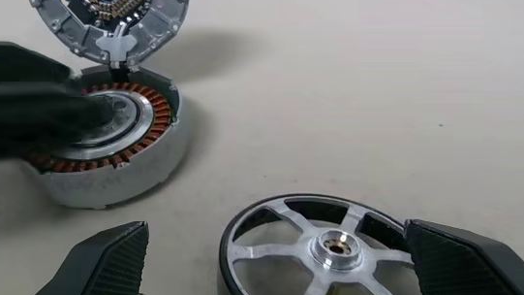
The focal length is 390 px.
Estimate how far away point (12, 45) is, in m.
0.199
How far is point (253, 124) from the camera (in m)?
0.229
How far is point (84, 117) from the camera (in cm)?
18.5
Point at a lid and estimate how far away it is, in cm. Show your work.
Position in the image: (114, 10)
Edge pixels: (39, 13), (185, 13)
Size in the image = 185 − 39 = 146 px
True size ≈ 8.5 cm
Distance = focal length × true size ÷ size in the image = 390 × 8.5 ÷ 146 = 22.7 cm
